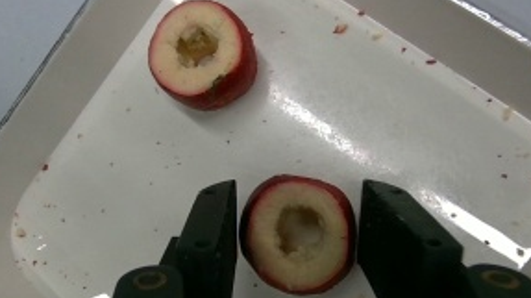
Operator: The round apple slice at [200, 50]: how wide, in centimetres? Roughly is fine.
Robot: About 3 centimetres
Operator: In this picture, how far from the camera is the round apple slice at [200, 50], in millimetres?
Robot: About 115 millimetres
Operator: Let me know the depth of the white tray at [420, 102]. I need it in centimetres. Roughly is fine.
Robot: About 11 centimetres
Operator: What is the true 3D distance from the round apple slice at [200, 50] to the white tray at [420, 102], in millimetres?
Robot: About 64 millimetres
